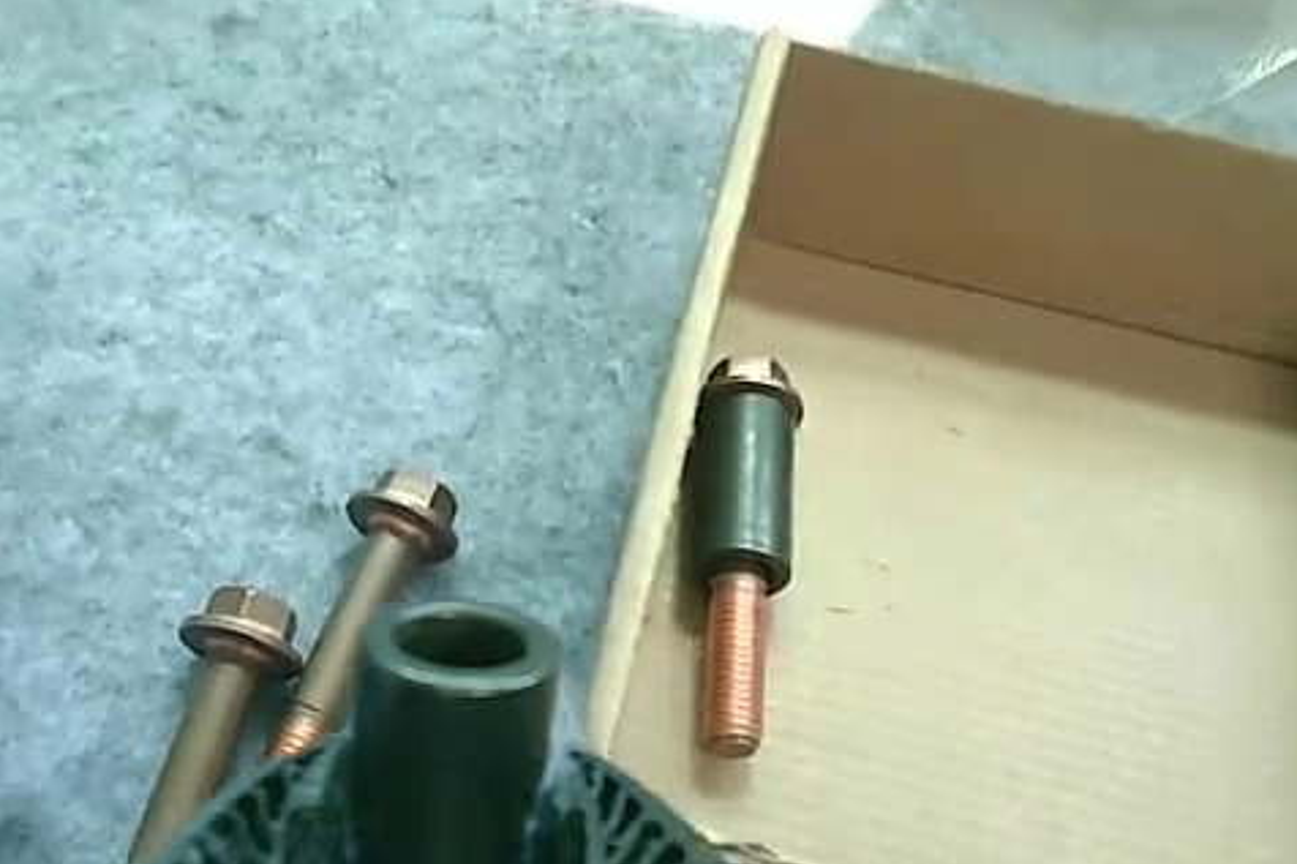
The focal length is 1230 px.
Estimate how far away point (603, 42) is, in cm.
30.4
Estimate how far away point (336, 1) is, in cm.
30.5
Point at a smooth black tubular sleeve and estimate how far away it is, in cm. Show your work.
Position in the image: (442, 756)
Edges: (347, 795), (526, 817)
Size in the image = √((526 - 347)² + (817 - 795)²) = 180 px
Actual size ≈ 1.6 cm
Distance from the camera = focal length · actual size / size in the image = 1230 · 1.6 / 180 = 10.9 cm
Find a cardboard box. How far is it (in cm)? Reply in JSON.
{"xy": [1042, 794], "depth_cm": 20.6}
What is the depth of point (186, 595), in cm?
21.6
